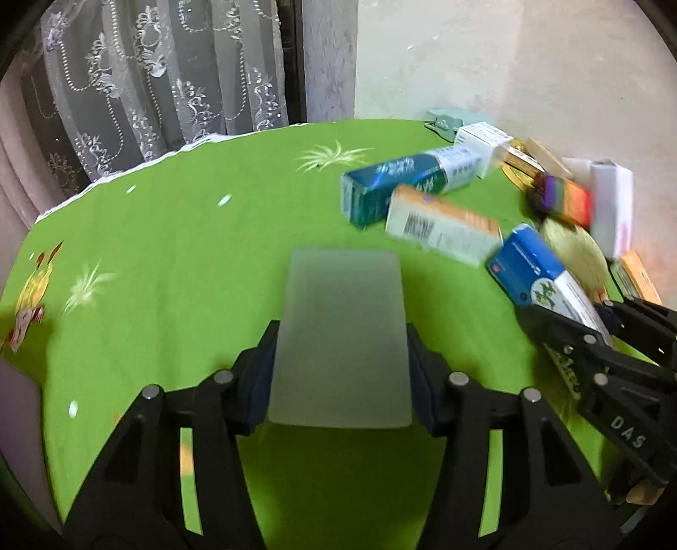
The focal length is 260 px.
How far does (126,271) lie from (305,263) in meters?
0.13

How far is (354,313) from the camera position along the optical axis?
0.11 m

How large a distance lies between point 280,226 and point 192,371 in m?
0.10

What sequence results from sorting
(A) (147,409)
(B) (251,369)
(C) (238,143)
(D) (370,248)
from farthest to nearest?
1. (C) (238,143)
2. (D) (370,248)
3. (B) (251,369)
4. (A) (147,409)

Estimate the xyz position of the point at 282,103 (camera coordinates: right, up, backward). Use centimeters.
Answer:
(-13.2, 39.1, -51.2)

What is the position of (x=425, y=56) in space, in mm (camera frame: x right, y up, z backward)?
(104, 256, -219)

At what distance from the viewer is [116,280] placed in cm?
13.0

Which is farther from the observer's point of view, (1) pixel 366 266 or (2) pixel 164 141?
(2) pixel 164 141

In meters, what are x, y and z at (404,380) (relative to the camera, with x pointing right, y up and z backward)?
(0.024, -0.041, -0.088)

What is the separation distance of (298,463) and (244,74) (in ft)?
2.19

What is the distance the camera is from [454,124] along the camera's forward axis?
0.24 m

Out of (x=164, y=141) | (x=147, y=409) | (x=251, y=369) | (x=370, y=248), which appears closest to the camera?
(x=147, y=409)

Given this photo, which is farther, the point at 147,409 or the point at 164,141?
the point at 164,141

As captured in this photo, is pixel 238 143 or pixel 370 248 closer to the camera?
pixel 370 248

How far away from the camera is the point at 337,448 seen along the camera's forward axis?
87mm

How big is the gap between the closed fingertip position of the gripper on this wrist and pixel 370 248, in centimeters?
5.3

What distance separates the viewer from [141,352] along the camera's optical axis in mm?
105

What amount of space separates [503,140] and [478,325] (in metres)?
0.18

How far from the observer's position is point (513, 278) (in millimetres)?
117

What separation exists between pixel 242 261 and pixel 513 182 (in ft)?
0.79

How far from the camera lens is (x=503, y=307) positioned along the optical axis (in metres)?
0.12

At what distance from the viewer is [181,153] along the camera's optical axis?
22.4cm

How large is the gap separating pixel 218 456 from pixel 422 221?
136mm

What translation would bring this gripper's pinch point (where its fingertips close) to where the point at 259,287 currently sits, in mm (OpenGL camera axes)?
(-41, 26, -1)

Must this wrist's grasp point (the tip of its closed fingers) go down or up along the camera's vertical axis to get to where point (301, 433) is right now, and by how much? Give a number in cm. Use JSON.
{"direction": "down", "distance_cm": 3.2}

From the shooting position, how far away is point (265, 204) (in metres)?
0.17

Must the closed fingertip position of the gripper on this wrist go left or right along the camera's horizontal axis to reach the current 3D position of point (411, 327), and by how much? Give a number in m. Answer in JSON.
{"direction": "right", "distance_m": 0.031}
